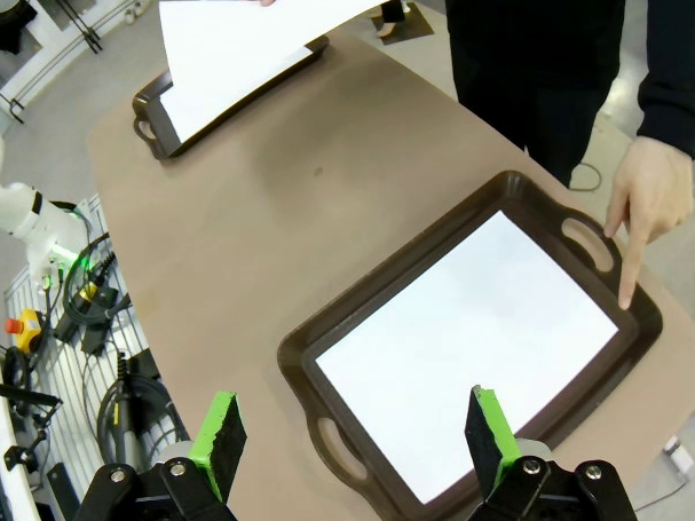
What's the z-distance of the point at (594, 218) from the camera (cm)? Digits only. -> 43.9
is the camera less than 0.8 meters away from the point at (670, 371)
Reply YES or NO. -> YES
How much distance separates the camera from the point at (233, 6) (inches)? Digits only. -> 17.7
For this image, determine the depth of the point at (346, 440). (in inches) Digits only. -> 17.2
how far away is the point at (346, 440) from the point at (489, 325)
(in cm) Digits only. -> 20.9
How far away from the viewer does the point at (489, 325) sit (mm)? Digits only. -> 451
